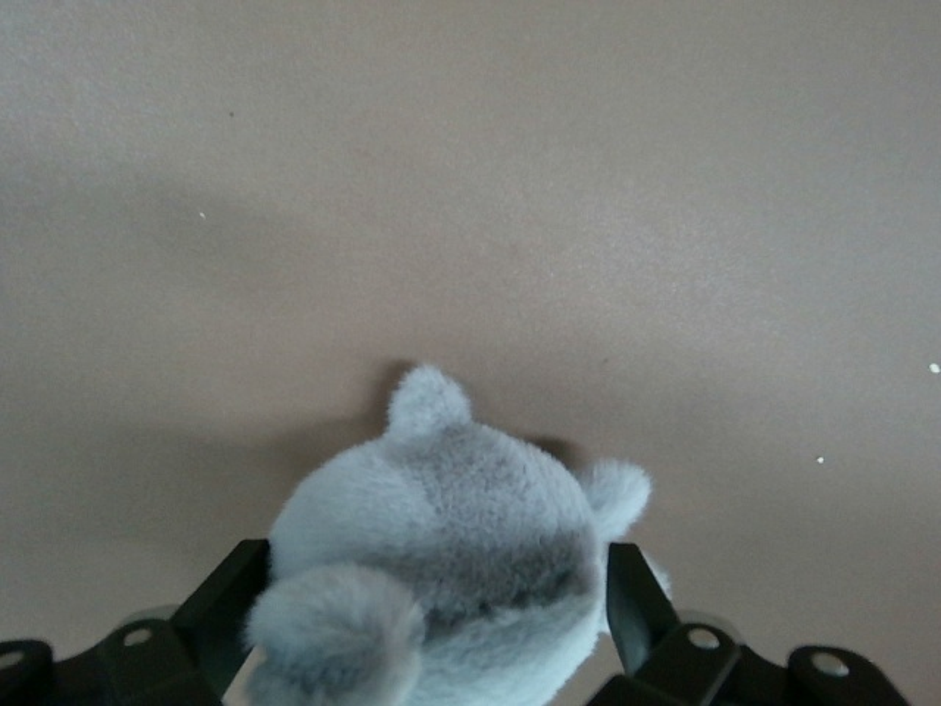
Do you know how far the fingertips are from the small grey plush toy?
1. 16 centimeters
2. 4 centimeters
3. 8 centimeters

2

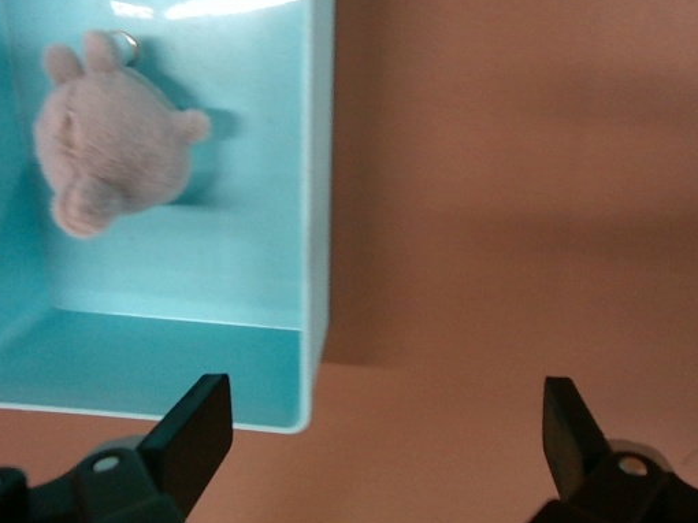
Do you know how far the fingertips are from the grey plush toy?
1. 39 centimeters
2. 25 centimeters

2

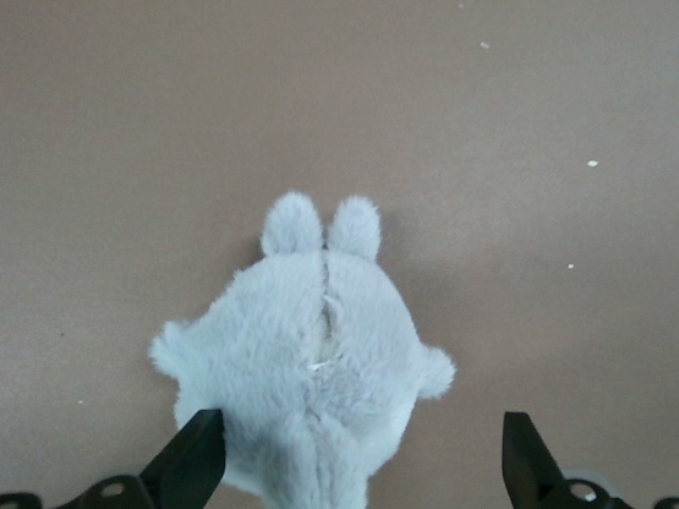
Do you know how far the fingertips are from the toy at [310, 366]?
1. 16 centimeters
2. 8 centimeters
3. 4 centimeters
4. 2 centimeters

3

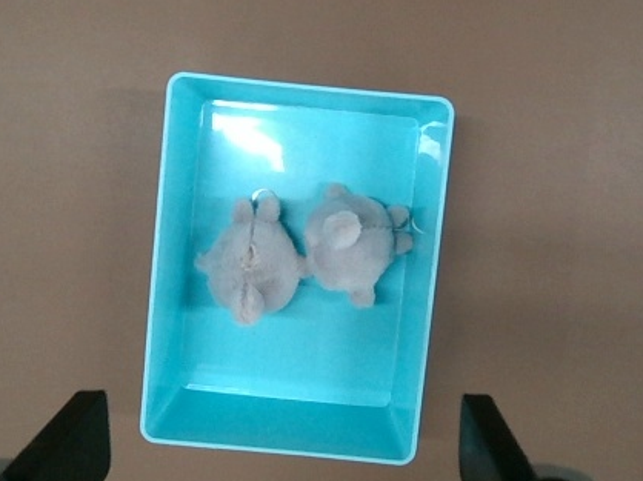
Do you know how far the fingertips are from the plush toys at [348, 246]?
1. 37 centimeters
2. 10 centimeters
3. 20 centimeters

1

